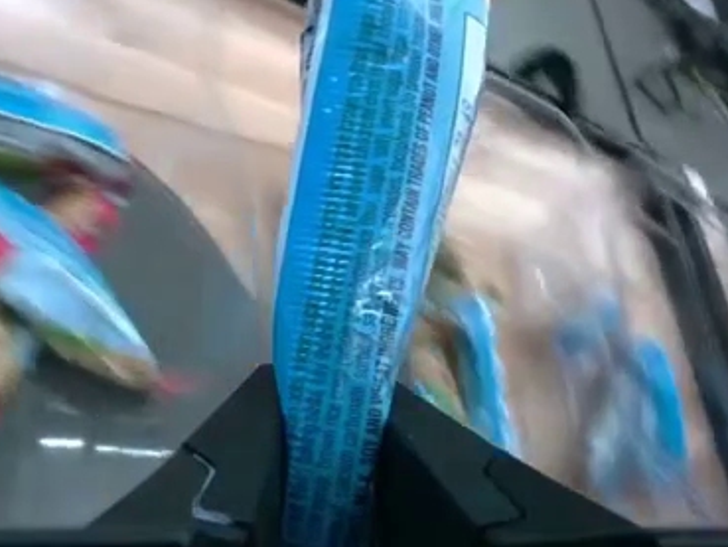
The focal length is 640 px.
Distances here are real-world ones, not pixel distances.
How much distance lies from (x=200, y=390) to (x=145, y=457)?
4.2 cm

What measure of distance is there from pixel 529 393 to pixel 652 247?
30.0 centimetres

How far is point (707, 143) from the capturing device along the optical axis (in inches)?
131.98

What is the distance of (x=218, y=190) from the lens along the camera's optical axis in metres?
0.348

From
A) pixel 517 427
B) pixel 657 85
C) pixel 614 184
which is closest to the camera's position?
pixel 517 427

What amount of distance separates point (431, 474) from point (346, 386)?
19mm

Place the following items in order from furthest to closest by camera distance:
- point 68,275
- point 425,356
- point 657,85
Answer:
1. point 657,85
2. point 425,356
3. point 68,275

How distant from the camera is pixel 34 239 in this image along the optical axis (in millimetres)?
220

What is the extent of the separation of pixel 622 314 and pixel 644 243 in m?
0.119

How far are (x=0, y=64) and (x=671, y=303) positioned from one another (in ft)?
2.059

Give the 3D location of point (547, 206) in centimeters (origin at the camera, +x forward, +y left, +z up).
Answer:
(59.0, -15.6, 5.8)

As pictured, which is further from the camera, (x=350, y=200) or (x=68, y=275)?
(x=68, y=275)

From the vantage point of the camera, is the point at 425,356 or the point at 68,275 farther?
the point at 425,356

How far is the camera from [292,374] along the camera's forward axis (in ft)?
0.279

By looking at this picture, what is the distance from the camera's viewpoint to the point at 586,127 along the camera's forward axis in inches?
25.73

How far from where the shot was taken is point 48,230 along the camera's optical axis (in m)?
0.230

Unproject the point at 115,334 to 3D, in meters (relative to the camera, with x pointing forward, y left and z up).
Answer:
(0.248, 0.101, -0.025)

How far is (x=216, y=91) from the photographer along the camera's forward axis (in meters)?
0.373

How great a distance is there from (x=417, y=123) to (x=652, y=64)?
363.2cm

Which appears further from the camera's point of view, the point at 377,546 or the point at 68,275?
the point at 68,275

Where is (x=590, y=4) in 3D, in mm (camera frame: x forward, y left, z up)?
(3229, -1050, 1267)

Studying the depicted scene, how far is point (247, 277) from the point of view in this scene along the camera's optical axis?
0.340 metres

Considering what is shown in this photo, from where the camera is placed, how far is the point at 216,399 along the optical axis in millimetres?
300
